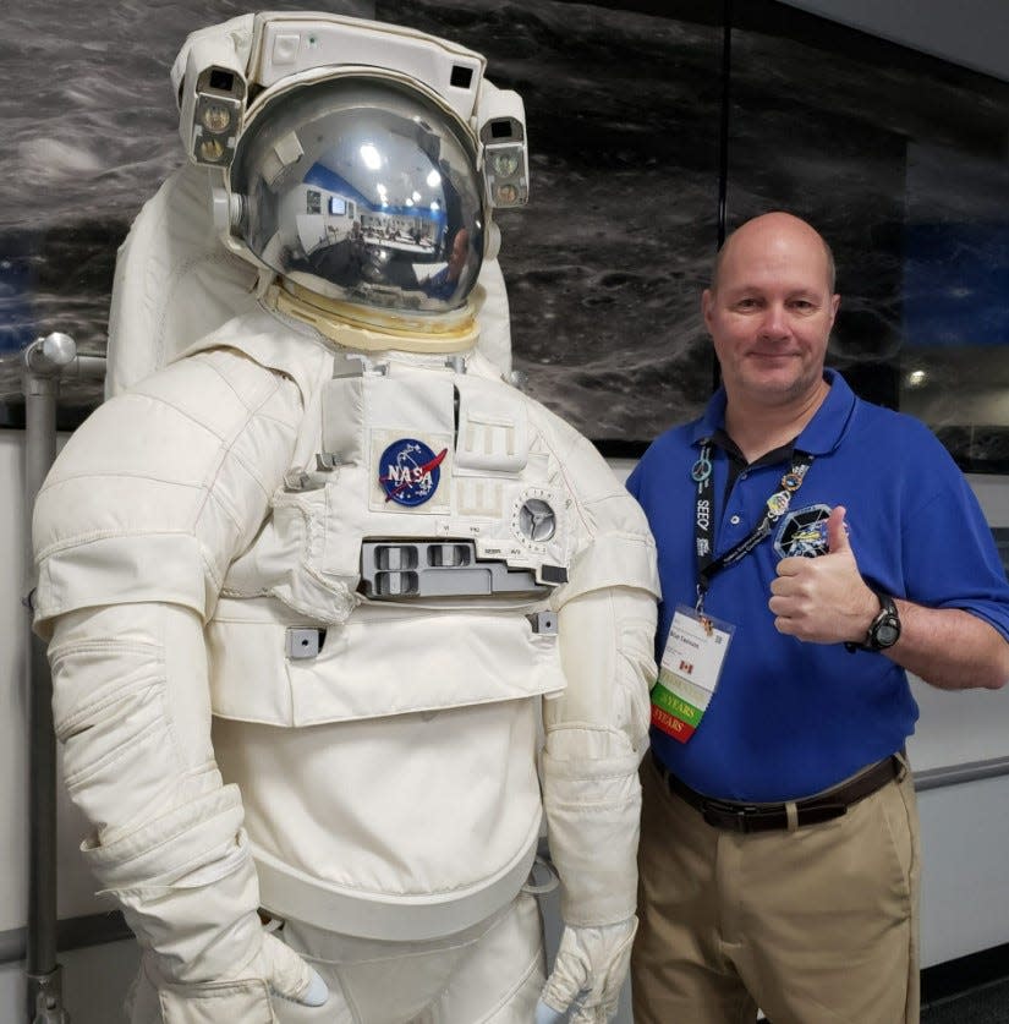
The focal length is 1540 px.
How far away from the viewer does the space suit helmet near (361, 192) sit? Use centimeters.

182.4 cm.

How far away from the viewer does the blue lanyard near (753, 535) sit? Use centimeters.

217.4 cm.

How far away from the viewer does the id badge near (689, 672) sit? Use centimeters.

217.7 cm.

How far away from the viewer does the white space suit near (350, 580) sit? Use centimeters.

176.8 cm.

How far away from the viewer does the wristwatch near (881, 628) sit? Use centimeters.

198.8 cm.

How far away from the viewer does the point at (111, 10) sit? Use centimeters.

230.6 cm.

